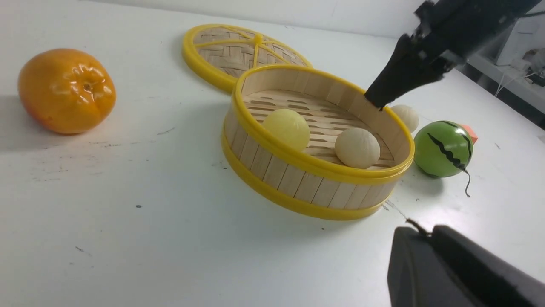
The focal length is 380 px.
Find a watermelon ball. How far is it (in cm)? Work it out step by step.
Pixel: (443, 150)
Endpoints: (443, 120), (443, 177)
Size in the image = 177 - 120 = 57 px
Actual size: about 7.4 cm
Distance = focal length * actual size / size in the image = 380 * 7.4 / 57 = 49.3 cm
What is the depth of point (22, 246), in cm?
27.6
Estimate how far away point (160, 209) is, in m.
0.341
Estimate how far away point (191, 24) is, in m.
0.699
